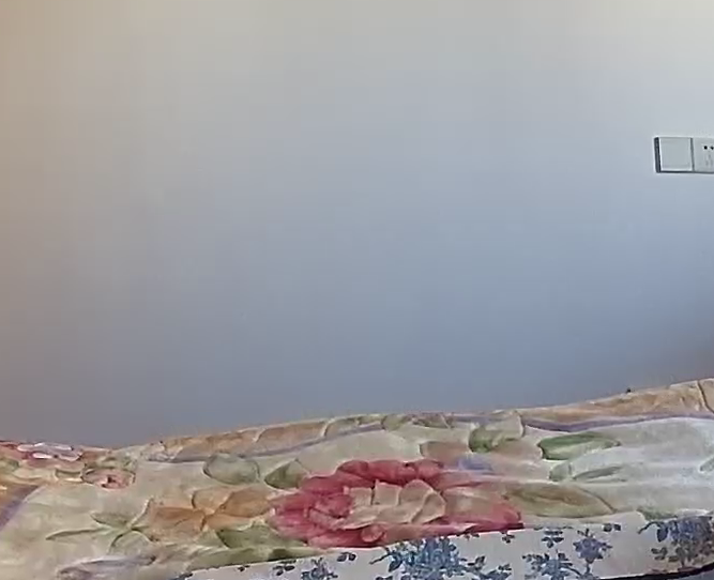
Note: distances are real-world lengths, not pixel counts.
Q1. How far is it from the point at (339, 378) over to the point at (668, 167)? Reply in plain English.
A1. 0.92m

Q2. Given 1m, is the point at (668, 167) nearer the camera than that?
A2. No

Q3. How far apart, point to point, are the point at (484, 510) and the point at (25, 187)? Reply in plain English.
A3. About 1.52m.

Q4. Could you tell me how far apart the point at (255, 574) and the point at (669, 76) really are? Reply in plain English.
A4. Approximately 1.58m.

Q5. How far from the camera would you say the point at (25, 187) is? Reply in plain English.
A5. That's 1.85m.

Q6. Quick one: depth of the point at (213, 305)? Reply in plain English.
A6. Somewhere near 1.85m.

